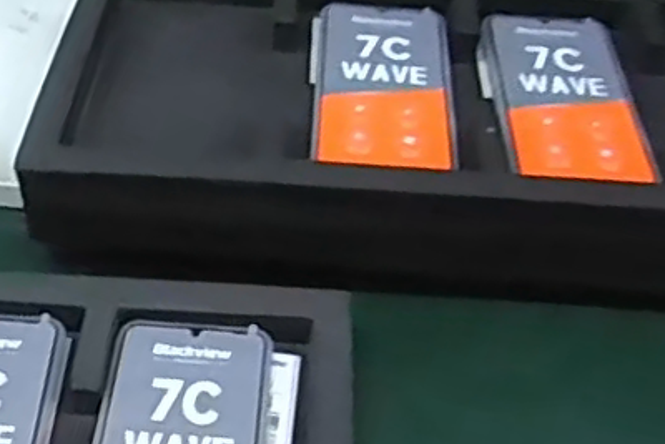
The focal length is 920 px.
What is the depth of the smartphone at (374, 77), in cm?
53.8
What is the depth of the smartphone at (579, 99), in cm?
53.7
